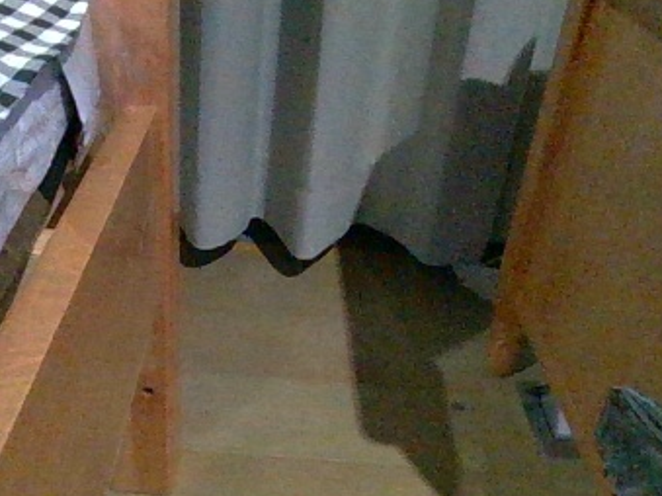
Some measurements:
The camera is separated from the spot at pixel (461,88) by 957mm.
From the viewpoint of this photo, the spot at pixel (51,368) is 282mm away.
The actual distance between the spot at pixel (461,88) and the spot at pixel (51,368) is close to 759mm.
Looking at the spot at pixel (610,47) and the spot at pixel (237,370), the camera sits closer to the spot at pixel (610,47).
